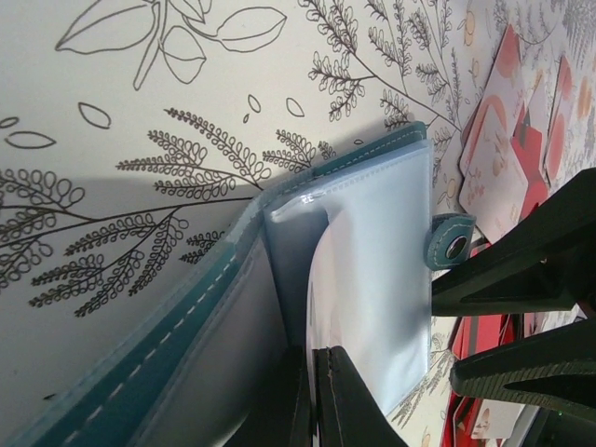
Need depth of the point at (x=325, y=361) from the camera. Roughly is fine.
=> Estimated at 8 centimeters.
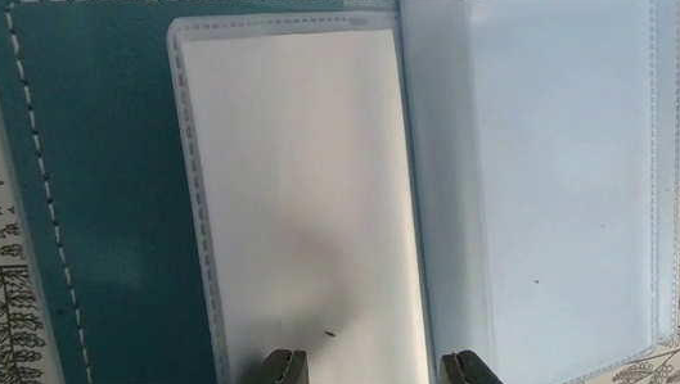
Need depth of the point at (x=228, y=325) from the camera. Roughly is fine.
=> Estimated at 11 centimeters.
